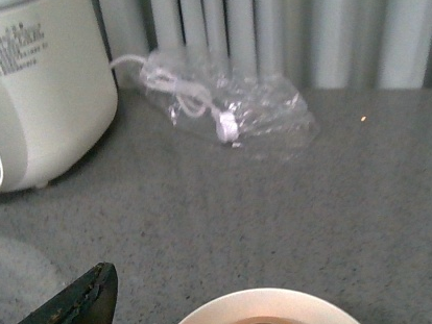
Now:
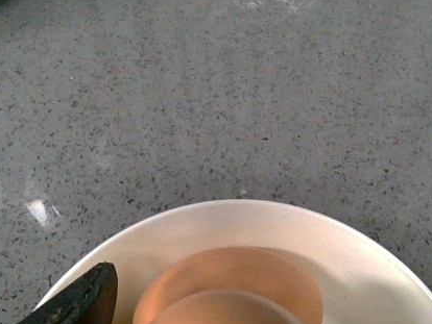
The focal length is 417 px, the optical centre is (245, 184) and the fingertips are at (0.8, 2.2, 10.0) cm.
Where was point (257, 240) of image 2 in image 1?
[272, 313]
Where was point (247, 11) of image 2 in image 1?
[255, 163]
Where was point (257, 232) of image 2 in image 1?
[272, 308]
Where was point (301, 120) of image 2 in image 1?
[296, 238]
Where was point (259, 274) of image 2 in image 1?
[275, 323]
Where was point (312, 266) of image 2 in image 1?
out of view
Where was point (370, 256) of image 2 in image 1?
[339, 317]
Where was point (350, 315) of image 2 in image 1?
out of view
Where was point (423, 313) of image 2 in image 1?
out of view
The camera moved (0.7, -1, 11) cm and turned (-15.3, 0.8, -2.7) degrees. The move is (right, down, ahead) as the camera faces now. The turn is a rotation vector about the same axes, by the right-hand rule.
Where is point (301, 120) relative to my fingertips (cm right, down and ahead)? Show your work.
Same point in image 1: (296, 238)
Lens distortion: small, but there's too little parallax to triangulate reliably
Estimated depth ≈ 22.0 cm
Right of the camera = (x - centre x) × depth / focal length = (301 - 245) × 22.0 / 417 = 3.0 cm
Down from the camera = (y - centre y) × depth / focal length = (120 - 184) × 22.0 / 417 = -3.4 cm
Offset = (right, down, depth) - fingertips = (3.0, -3.4, 22.0) - (0.8, 2.2, 10.0) = (2.2, -5.6, 12.0) cm
Between the fingers? no
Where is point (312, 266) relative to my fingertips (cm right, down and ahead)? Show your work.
Same point in image 1: out of view, so can't triangulate
Estimated depth ≈ 12.7 cm
Right of the camera = (x - centre x) × depth / focal length = (312 - 245) × 12.7 / 417 = 2.0 cm
Down from the camera = (y - centre y) × depth / focal length = (266 - 184) × 12.7 / 417 = 2.5 cm
Offset = (right, down, depth) - fingertips = (2.0, 2.5, 12.7) - (0.8, 2.2, 10.0) = (1.2, 0.3, 2.7) cm
Between the fingers? no
